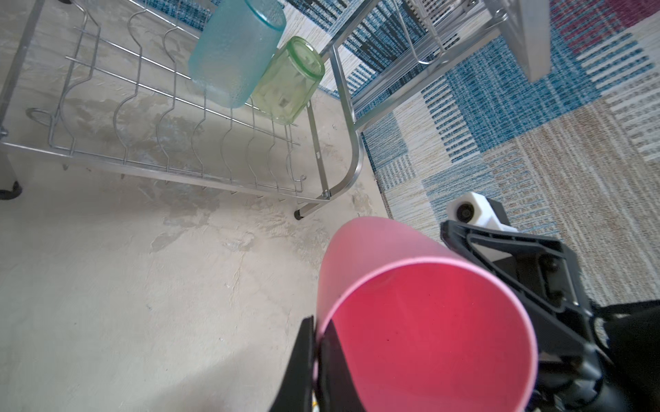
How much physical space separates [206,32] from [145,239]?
23.1 centimetres

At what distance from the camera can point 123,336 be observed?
0.20 m

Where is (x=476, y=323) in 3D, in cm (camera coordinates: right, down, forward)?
(6.9, 5.0, 9.9)

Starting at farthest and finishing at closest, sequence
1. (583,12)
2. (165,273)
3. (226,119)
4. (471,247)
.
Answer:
(583,12), (226,119), (165,273), (471,247)

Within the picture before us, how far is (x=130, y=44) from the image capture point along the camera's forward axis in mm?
302

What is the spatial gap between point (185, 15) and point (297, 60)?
9.15 inches

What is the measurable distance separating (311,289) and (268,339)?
0.10 m

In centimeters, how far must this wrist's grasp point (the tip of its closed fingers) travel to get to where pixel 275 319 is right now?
24.0

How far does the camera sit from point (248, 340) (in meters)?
0.28

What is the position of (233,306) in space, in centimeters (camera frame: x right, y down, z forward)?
(-9.9, 12.0, 27.6)

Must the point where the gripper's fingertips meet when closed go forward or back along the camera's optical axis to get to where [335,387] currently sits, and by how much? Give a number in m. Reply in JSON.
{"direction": "back", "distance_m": 0.034}

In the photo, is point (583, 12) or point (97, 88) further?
point (583, 12)

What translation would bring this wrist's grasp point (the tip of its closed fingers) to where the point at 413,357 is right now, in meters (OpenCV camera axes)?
(0.049, 0.023, 0.021)

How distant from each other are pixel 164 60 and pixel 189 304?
1.027ft

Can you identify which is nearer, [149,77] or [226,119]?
[149,77]

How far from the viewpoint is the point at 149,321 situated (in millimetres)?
219

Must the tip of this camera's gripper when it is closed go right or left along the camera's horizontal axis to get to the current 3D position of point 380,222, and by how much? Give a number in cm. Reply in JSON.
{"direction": "right", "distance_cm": 3.3}

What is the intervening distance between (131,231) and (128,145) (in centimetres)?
9.4

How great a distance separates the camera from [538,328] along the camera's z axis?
4.77 inches

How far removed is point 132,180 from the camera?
0.819ft

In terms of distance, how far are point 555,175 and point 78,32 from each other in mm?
773

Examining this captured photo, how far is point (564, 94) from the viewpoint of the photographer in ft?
1.43

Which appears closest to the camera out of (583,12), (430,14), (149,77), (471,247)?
(471,247)

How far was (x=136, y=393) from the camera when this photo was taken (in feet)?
0.65

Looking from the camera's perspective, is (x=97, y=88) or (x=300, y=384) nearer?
(x=300, y=384)

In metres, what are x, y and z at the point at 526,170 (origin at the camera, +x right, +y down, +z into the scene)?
(0.435, -0.055, 0.475)

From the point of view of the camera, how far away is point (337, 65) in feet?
1.21
